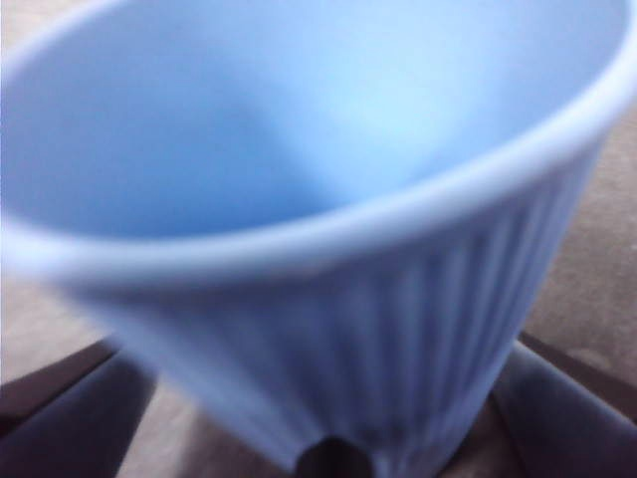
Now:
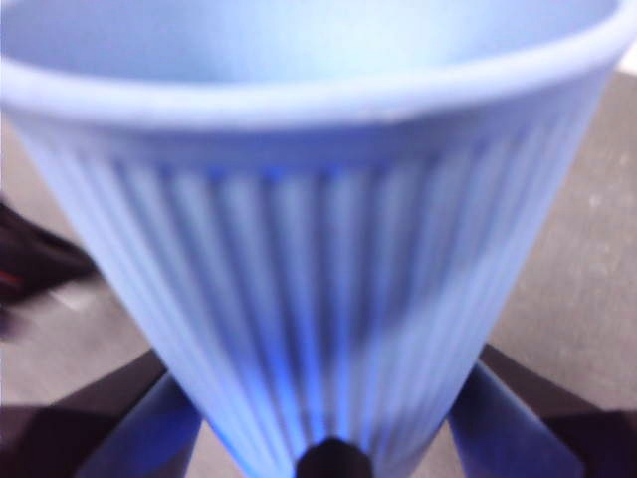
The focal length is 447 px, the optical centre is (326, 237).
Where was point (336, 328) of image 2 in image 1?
moved
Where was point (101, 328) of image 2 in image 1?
out of view
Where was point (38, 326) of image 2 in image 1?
out of view
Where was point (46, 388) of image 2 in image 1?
out of view
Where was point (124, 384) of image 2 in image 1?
on the gripper
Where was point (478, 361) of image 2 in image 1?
on the gripper
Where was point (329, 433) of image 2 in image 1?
moved
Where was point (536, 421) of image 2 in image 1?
on the gripper
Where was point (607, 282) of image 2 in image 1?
out of view
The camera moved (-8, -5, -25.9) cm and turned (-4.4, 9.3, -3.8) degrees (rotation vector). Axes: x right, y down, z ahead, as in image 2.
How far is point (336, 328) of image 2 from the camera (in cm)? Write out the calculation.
Same point in image 1: it moved, so can't triangulate
Depth ≈ 6.3 cm
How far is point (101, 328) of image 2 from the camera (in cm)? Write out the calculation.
Same point in image 1: out of view, so can't triangulate
Depth ≈ 40.8 cm
